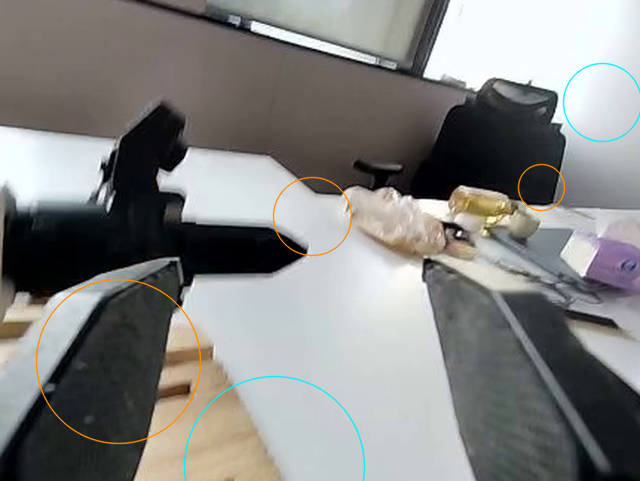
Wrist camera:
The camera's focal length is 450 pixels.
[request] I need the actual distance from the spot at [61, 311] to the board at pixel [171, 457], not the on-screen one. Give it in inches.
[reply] roughly 10 inches
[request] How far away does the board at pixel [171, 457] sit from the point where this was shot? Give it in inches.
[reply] roughly 11 inches
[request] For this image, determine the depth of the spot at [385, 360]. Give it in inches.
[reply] roughly 18 inches
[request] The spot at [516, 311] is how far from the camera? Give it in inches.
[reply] roughly 3 inches
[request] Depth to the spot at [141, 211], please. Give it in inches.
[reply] roughly 9 inches
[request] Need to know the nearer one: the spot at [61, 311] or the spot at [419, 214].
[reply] the spot at [61, 311]
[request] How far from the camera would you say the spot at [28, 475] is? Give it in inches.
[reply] roughly 2 inches
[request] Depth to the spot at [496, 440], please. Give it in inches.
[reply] roughly 3 inches
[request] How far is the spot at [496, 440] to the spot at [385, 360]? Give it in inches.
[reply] roughly 16 inches
